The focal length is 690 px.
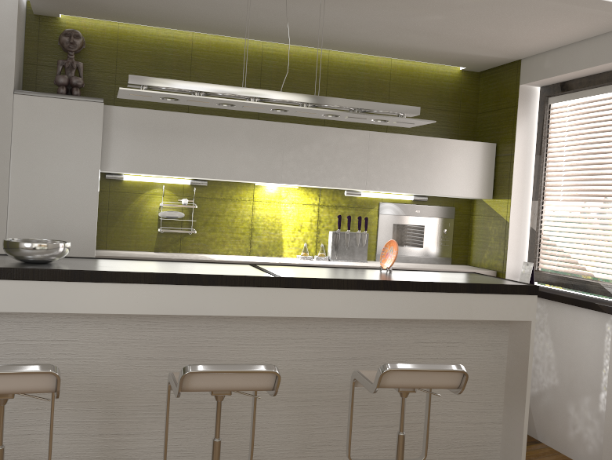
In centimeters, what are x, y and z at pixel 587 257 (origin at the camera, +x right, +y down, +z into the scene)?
(188, 19, 468)

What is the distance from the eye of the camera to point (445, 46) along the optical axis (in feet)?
16.1

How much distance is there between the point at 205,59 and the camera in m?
5.03

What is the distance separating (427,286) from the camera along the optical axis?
3629 mm

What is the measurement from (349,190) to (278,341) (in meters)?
2.05

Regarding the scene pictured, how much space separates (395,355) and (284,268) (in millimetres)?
780

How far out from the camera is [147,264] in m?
3.60

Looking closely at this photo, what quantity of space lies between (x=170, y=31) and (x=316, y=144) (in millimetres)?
1321

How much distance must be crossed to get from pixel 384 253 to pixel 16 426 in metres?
2.18

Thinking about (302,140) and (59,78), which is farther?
(302,140)

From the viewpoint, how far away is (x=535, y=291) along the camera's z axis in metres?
3.82

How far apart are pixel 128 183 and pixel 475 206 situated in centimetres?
275

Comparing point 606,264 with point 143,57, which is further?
point 143,57

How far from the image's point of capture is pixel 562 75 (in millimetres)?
4744

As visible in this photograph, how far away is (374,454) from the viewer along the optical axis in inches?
150

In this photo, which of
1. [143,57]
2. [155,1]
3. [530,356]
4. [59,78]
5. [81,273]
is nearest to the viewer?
[81,273]

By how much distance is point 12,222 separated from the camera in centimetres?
427

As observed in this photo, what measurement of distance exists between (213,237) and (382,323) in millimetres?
1779

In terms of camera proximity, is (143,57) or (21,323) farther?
(143,57)

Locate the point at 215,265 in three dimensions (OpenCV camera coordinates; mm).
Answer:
(-494, 195, 3801)

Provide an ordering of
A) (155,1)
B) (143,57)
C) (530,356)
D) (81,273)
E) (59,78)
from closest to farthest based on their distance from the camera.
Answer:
(81,273) < (530,356) < (155,1) < (59,78) < (143,57)

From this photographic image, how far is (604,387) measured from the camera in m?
4.19

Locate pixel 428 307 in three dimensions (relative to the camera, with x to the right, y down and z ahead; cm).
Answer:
(64, 40, 364)
